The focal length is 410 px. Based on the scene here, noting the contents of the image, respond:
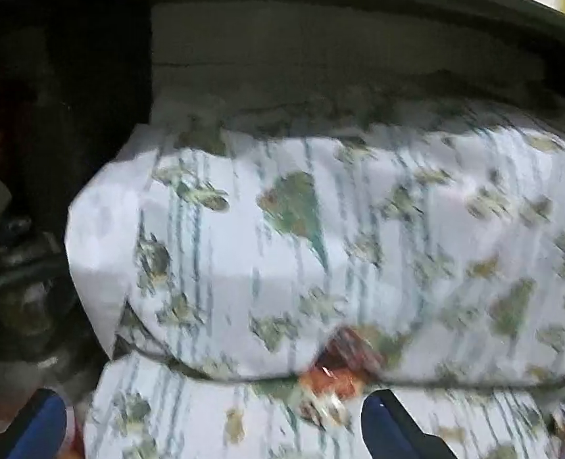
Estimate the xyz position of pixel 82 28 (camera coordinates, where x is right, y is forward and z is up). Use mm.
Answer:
(-230, 409, 256)

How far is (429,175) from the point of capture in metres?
0.405

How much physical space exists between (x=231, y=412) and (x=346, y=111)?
1.419ft

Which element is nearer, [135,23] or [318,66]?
[135,23]

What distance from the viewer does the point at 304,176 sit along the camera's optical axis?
441 mm

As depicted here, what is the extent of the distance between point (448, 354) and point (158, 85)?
2.008 ft

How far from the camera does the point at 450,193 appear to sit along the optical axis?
0.386 m

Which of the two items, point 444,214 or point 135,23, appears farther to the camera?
point 135,23

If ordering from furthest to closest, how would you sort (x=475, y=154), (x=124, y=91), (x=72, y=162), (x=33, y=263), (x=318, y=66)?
(x=318, y=66)
(x=124, y=91)
(x=72, y=162)
(x=475, y=154)
(x=33, y=263)

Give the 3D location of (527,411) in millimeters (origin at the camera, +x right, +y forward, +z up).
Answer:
(351, 444, -231)

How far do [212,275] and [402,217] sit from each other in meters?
0.208

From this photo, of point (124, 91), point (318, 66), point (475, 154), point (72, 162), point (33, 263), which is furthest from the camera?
point (318, 66)

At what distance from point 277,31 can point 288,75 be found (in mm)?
78

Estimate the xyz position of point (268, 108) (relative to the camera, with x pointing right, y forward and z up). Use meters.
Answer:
(-0.018, 0.617, 0.191)

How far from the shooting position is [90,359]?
548 mm

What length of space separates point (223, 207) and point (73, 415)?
347mm

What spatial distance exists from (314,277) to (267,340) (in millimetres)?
86

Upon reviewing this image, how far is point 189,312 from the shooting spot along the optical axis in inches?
16.17

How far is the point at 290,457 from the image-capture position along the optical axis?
378 millimetres

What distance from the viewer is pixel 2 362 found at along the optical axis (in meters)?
0.392

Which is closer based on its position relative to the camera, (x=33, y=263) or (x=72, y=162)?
(x=33, y=263)

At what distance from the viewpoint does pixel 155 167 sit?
43.5cm

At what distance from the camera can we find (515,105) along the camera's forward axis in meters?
0.499
